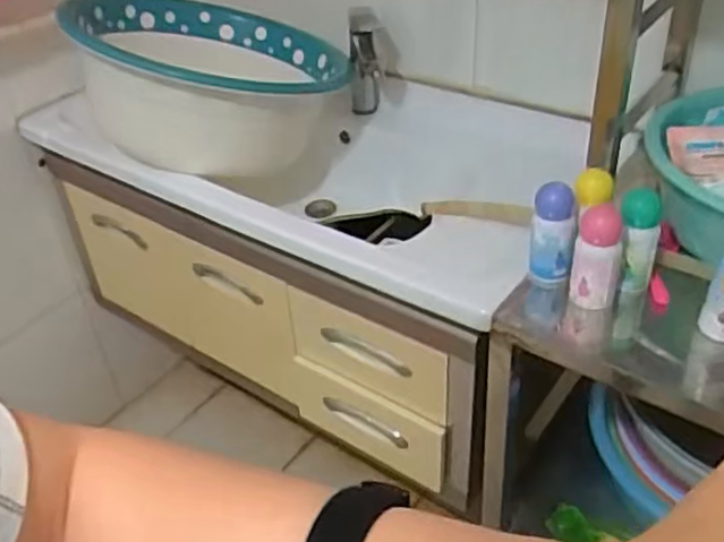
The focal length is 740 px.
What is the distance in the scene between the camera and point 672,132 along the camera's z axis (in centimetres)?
83.6

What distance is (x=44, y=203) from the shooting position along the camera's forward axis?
1.489 m

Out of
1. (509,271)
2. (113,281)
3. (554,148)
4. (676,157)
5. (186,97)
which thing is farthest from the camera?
(113,281)

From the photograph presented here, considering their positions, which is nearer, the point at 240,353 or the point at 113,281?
the point at 240,353

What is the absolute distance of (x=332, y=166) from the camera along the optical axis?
1.468 m

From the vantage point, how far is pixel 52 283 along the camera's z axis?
5.139 ft

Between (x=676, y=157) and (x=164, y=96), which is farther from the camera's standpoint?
(x=164, y=96)

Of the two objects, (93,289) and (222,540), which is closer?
(222,540)

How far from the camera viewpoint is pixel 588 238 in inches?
32.23

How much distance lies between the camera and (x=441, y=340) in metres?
1.024

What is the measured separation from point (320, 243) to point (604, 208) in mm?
404

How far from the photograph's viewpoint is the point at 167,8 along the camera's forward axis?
140.7 centimetres

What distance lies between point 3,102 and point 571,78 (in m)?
1.053

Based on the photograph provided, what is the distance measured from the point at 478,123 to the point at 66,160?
30.36 inches

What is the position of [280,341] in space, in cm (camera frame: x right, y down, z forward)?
(-13.8, 11.9, 124.6)

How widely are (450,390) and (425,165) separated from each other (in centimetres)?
47.4

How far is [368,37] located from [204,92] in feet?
1.166

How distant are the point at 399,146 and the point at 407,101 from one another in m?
0.088

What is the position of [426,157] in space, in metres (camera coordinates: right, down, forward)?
(0.118, -0.207, 1.354)

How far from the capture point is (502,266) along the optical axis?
95.9cm

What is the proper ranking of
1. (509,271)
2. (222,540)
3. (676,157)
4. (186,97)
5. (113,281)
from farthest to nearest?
(113,281) > (186,97) > (509,271) > (676,157) > (222,540)

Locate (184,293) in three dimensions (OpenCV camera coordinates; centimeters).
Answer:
(-33.4, 4.3, 138.0)

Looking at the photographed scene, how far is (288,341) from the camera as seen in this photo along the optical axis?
123.4 cm
